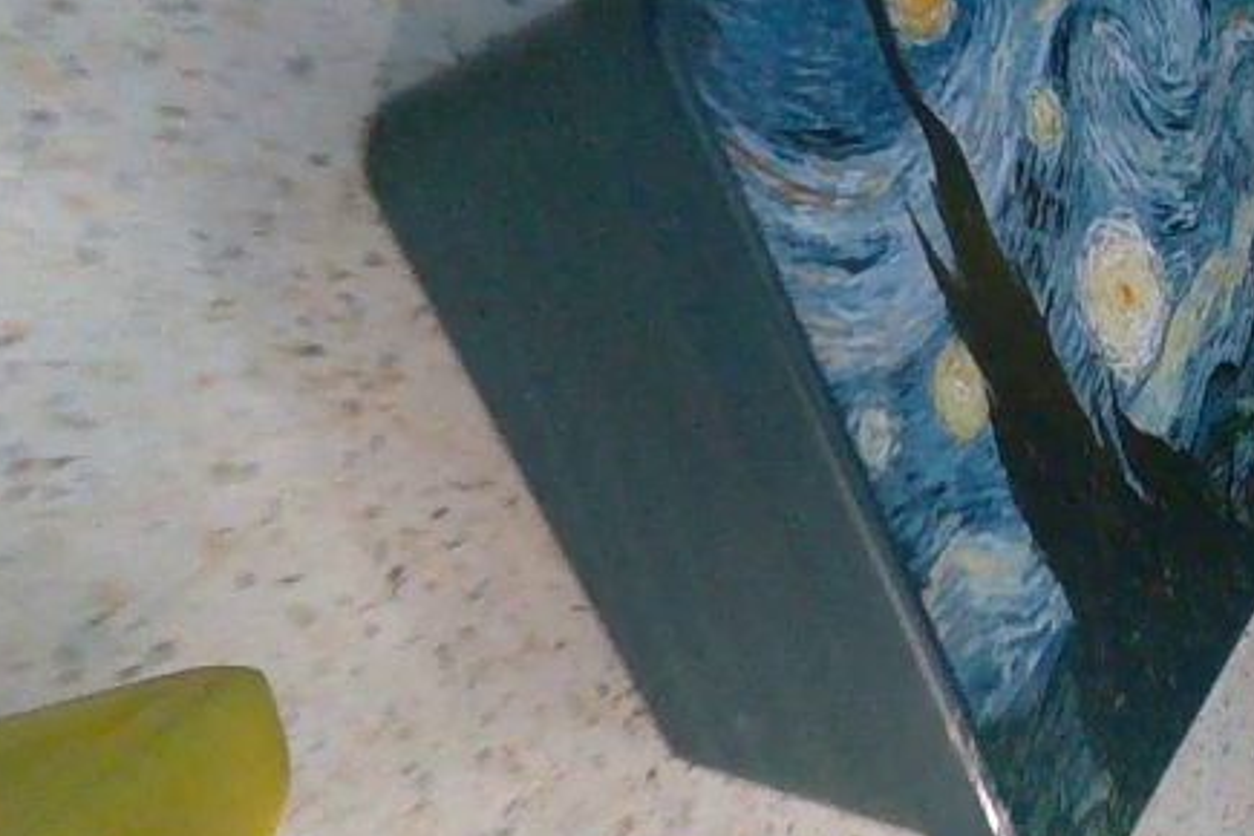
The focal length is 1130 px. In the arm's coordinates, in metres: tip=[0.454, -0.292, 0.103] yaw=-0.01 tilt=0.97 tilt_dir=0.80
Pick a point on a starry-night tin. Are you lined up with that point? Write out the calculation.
Starry-night tin: at (915, 275)
Going straight down, the gripper lands at: (356, 639)
Offset right in the picture ≈ 0.029 m
Offset up in the picture ≈ 0.045 m
Picture right, in the arm's axes = (cos(yaw), sin(yaw)) = (cos(-0.01), sin(-0.01)) = (1.000, -0.010)
Picture up, in the arm's axes = (-sin(yaw), cos(yaw)) = (0.010, 1.000)
Move = offset right × picture right + offset up × picture up = 0.029 × (1.000, -0.010) + 0.045 × (0.010, 1.000) = (0.029, 0.045) m
Target = tip + move = (0.454, -0.292) + (0.029, 0.045) = (0.483, -0.247) m
Distance to move = √(0.029² + 0.045²) = 0.054 m
Lined up (within 0.02 m)? 0.054 ≥ 0.02, so no
